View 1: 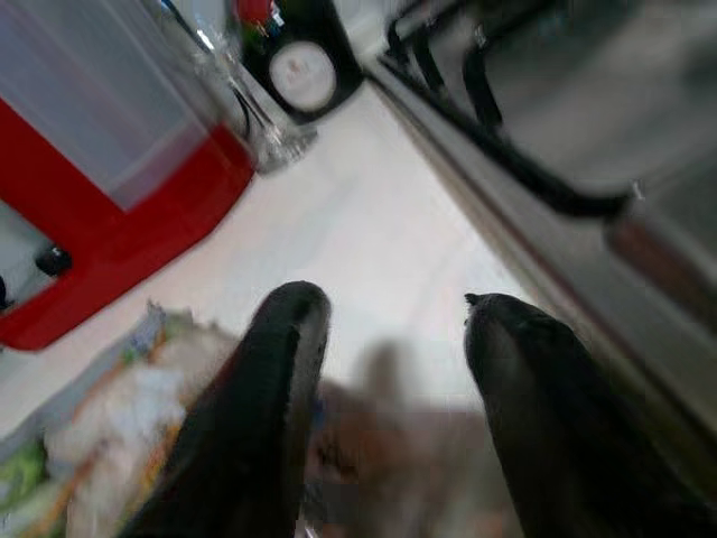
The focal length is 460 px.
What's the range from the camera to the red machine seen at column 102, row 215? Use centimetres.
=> 35.4 cm.
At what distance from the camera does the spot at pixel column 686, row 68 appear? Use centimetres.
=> 16.0 cm.
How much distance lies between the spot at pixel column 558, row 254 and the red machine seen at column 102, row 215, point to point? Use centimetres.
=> 34.7 cm.
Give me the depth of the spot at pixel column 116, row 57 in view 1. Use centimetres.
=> 33.5 cm.
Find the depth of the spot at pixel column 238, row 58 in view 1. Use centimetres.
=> 37.8 cm.
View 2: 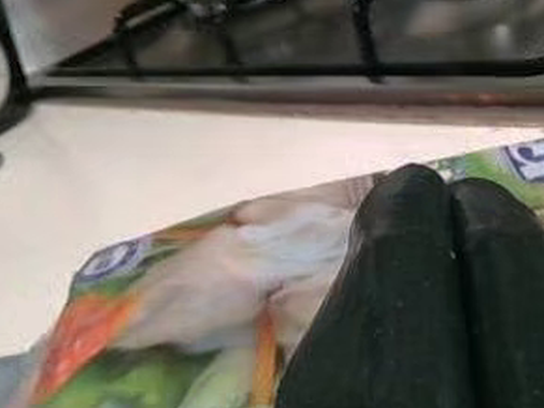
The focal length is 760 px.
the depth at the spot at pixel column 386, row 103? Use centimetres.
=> 33.4 cm.
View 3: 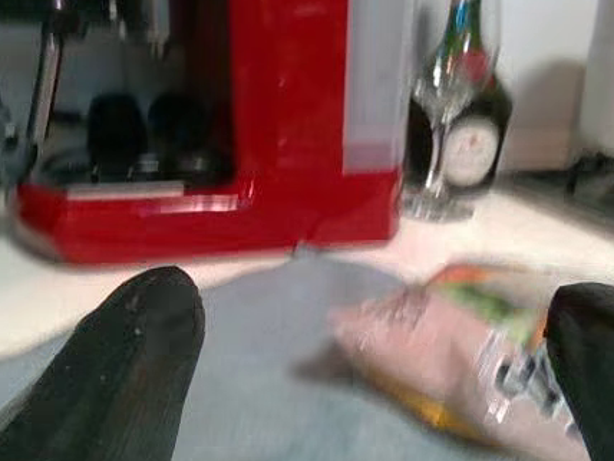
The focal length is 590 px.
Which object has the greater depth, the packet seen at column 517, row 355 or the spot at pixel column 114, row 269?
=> The spot at pixel column 114, row 269.
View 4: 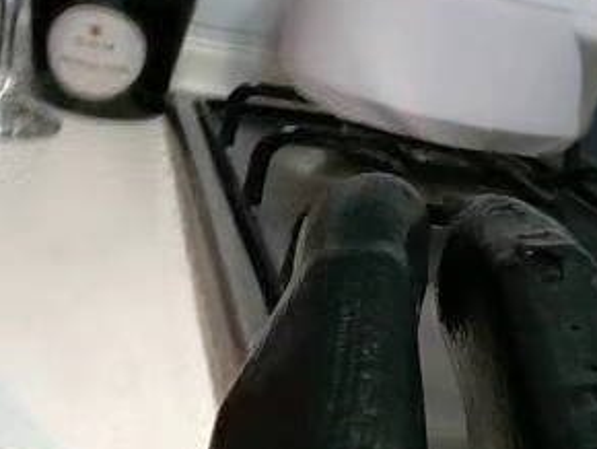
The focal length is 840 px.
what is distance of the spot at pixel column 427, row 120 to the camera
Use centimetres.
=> 42.0 cm.
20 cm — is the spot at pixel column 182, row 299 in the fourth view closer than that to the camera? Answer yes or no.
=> No.
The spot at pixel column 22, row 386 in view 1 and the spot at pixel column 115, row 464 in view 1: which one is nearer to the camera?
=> The spot at pixel column 115, row 464 in view 1.
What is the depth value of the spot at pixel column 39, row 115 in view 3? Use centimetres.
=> 34.6 cm.
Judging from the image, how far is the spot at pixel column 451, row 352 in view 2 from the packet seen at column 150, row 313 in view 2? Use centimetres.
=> 13.2 cm.
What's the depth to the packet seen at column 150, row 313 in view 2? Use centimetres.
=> 18.8 cm.
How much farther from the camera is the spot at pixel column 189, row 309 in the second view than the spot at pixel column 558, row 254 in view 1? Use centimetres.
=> 6.0 cm.
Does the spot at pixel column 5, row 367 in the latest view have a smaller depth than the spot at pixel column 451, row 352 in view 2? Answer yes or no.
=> No.
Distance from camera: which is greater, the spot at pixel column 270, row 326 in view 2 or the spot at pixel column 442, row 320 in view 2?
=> The spot at pixel column 270, row 326 in view 2.
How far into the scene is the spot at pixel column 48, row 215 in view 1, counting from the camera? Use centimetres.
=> 35.0 cm.
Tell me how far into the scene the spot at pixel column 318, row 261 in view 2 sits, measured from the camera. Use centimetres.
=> 18.6 cm.
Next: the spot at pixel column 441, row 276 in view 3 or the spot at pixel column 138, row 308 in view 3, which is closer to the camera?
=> The spot at pixel column 138, row 308 in view 3.
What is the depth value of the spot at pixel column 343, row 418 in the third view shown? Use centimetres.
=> 20.2 cm.
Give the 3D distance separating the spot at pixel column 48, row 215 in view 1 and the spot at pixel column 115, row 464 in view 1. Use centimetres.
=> 28.8 cm.
